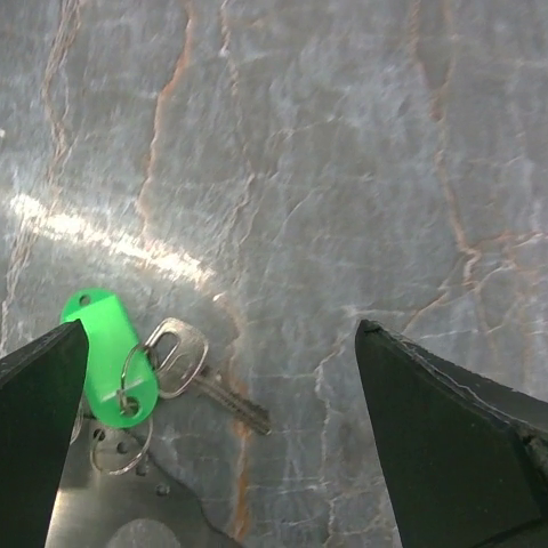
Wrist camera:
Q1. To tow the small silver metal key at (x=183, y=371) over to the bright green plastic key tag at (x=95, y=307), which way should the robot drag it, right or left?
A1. Left.

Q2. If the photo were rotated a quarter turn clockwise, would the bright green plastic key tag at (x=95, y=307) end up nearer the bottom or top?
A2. Top.

